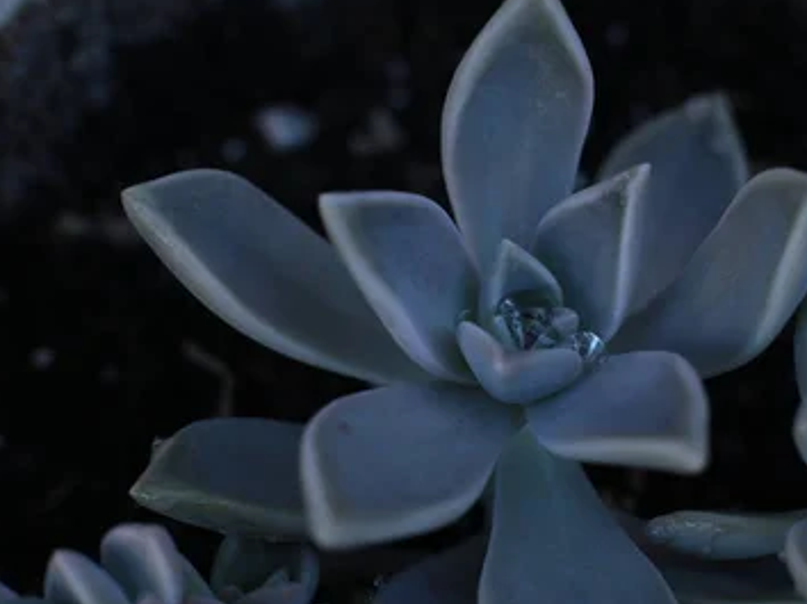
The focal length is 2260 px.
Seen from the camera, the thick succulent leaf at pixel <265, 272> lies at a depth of 29.0 cm.
